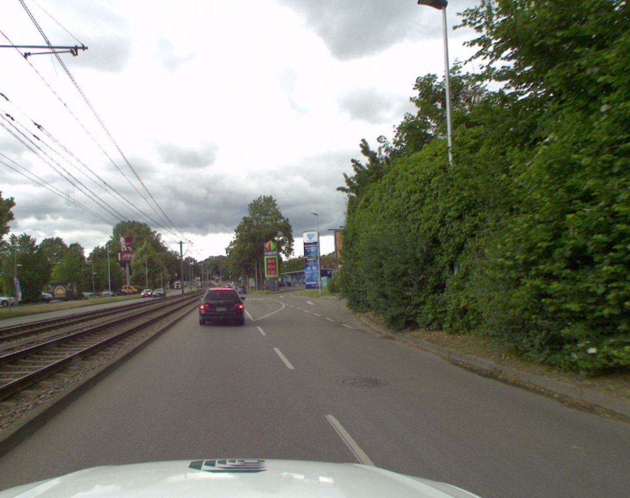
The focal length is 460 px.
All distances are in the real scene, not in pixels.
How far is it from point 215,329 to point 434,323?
7.27 m

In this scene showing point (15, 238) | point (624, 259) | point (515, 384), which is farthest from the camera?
point (15, 238)

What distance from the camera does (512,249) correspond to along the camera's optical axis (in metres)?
7.63

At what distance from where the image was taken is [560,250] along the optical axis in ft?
22.6

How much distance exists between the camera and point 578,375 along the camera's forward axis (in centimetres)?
715

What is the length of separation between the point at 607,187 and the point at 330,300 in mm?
30654

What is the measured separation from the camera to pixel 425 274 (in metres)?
12.7

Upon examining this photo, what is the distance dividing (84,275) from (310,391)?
6751cm

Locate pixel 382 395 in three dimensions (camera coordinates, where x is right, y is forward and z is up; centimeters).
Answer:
(84, 647, -197)

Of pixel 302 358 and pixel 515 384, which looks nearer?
pixel 515 384

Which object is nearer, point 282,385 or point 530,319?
point 282,385

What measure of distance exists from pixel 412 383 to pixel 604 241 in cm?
299

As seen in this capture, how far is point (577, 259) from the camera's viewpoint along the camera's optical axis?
24.7 feet

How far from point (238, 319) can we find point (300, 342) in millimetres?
5832

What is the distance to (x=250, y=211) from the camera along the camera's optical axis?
7646cm

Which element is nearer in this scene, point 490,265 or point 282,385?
point 282,385

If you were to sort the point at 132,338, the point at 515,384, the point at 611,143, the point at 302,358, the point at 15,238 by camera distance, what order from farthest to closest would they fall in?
the point at 15,238
the point at 132,338
the point at 302,358
the point at 515,384
the point at 611,143

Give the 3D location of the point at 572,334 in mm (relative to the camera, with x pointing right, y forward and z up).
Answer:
(3398, 7143, -1181)

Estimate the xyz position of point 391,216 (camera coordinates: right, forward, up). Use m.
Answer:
(2.06, 14.47, 0.90)

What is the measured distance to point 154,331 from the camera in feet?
44.0

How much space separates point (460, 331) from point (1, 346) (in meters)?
11.3

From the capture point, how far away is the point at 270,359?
30.7 ft

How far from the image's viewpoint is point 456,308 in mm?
11592
